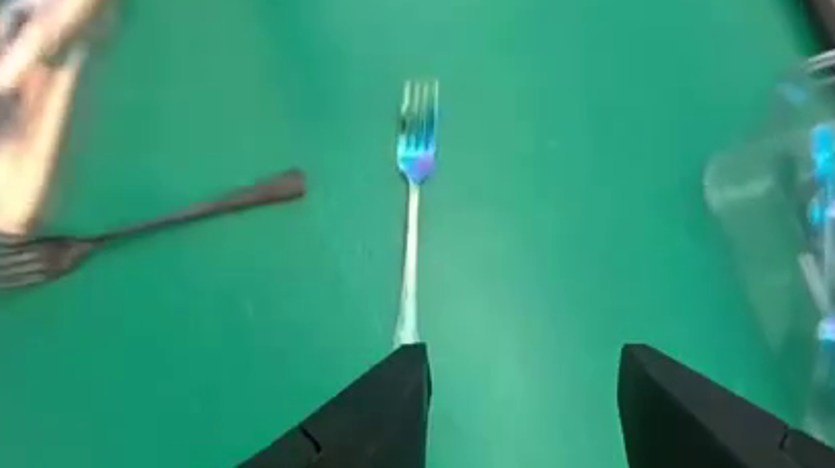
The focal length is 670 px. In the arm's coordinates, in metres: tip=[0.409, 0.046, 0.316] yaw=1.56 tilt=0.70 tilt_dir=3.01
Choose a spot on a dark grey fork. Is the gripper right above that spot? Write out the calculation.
Dark grey fork: at (23, 265)
Where the gripper would land: (420, 458)
Gap right in the image ≈ -0.248 m
Gap up in the image ≈ 0.111 m
Image right, in the arm's axes = (cos(yaw), sin(yaw)) = (cos(1.56), sin(1.56)) = (0.011, 1.000)
Image up, in the arm's axes = (-sin(yaw), cos(yaw)) = (-1.000, 0.011)
Move = gap right × image right + gap up × image up = -0.248 × (0.011, 1.000) + 0.111 × (-1.000, 0.011) = (-0.114, -0.247) m
New position = tip + move = (0.409, 0.046) + (-0.114, -0.247) = (0.295, -0.201) m
Distance to move = √((-0.114)² + (-0.247)²) = 0.272 m
Lined up (within 0.02 m)? 0.272 ≥ 0.02, so no
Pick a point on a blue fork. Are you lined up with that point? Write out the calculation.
Blue fork: at (416, 133)
Where the gripper would land: (420, 458)
Gap right in the image ≈ -0.007 m
Gap up in the image ≈ 0.219 m
Image right, in the arm's axes = (cos(yaw), sin(yaw)) = (cos(1.56), sin(1.56)) = (0.011, 1.000)
Image up, in the arm's axes = (-sin(yaw), cos(yaw)) = (-1.000, 0.011)
Move = gap right × image right + gap up × image up = -0.007 × (0.011, 1.000) + 0.219 × (-1.000, 0.011) = (-0.219, -0.005) m
New position = tip + move = (0.409, 0.046) + (-0.219, -0.005) = (0.190, 0.041) m
Distance to move = √((-0.219)² + (-0.005)²) = 0.219 m
Lined up (within 0.02 m)? 0.219 ≥ 0.02, so no
